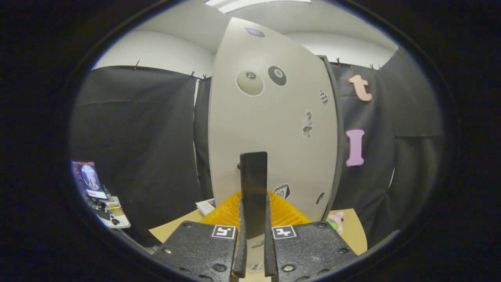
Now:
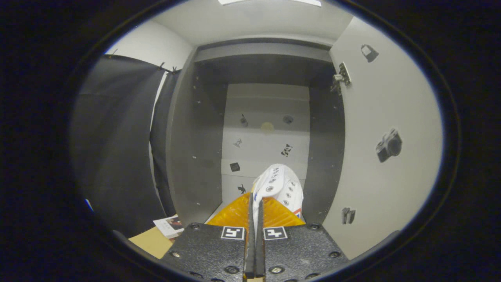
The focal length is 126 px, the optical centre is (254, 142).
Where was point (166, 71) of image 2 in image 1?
[197, 79]
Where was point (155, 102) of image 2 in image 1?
[193, 106]
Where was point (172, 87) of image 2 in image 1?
[206, 92]
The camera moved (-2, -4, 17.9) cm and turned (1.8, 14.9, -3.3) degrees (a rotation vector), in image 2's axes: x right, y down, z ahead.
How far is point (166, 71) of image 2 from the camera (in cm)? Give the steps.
Same point in image 1: (197, 79)
Lens distortion: too large to triangulate
Estimated depth ≈ 74.0 cm
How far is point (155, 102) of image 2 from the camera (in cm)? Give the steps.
Same point in image 1: (193, 106)
Lens distortion: too large to triangulate
Estimated depth ≈ 73.4 cm
